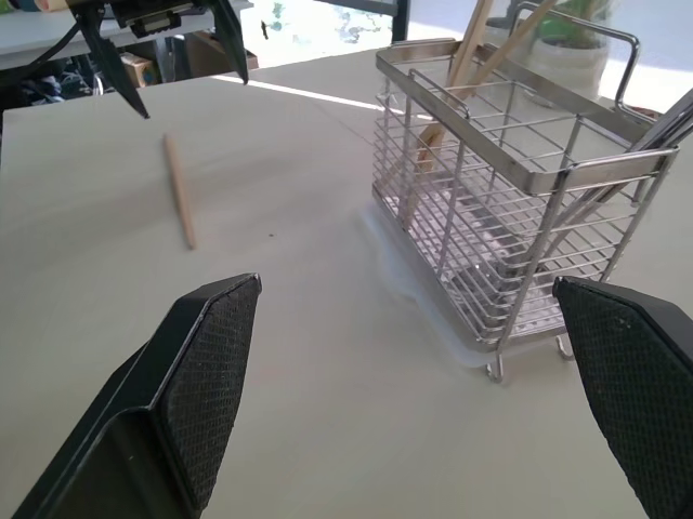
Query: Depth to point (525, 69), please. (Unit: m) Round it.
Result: 0.27 m
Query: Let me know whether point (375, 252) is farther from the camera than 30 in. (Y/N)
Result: N
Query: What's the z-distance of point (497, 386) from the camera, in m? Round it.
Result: 0.26 m
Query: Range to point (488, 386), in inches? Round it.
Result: 10 in
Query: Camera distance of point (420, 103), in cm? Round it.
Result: 27 cm
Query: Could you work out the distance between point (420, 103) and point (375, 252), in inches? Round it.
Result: 5 in
